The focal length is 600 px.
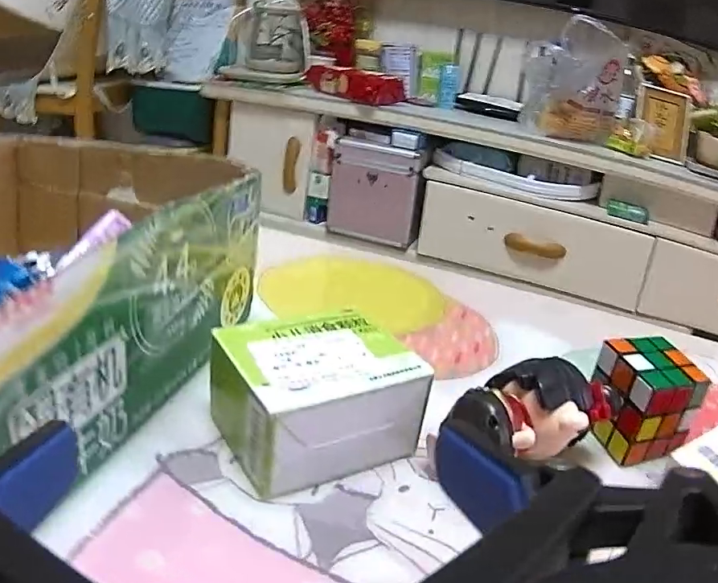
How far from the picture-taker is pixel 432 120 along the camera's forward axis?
4.022 feet

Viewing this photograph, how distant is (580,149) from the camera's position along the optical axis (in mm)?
1150

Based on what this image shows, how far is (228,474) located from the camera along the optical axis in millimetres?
247

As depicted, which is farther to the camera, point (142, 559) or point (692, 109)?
point (692, 109)

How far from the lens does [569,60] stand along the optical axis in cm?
112.3

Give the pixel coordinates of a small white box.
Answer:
[717,461]

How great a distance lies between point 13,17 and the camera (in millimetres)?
1150

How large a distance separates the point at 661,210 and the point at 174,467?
1180 millimetres

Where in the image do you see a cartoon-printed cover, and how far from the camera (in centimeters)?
[263,529], 22.2 centimeters

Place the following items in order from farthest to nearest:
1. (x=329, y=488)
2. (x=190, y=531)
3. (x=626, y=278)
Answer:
(x=626, y=278) > (x=329, y=488) > (x=190, y=531)

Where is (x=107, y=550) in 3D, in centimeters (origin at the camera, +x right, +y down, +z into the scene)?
(-9.3, 10.0, 19.8)

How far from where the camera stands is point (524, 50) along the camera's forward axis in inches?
52.90

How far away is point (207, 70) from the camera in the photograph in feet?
4.894

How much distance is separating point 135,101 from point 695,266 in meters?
1.435

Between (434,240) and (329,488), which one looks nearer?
(329,488)

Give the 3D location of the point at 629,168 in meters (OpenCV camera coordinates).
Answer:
(0.557, -0.243, 1.111)

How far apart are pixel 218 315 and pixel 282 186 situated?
1116mm

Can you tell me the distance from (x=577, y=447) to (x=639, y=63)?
4.110 feet

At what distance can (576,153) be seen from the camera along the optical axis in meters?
1.142
